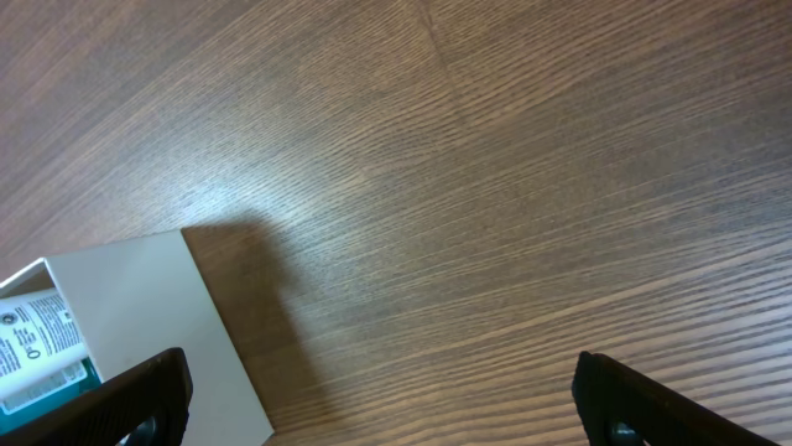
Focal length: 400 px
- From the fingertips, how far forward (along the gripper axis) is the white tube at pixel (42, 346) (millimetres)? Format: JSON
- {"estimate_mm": 116}
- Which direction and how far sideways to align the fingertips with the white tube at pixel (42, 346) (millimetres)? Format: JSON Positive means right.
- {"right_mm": -214}
